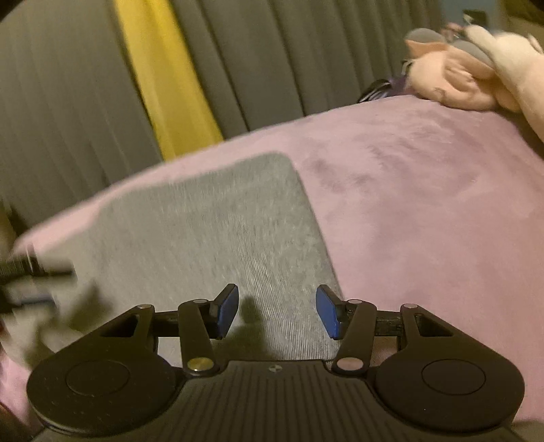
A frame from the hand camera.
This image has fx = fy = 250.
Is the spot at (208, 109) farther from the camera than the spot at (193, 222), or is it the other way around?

I'd go with the spot at (208, 109).

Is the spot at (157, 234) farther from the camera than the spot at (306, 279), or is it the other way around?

I'd go with the spot at (157, 234).

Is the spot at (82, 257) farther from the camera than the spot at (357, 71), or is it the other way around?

I'd go with the spot at (357, 71).

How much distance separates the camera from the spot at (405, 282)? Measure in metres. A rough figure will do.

0.16m.

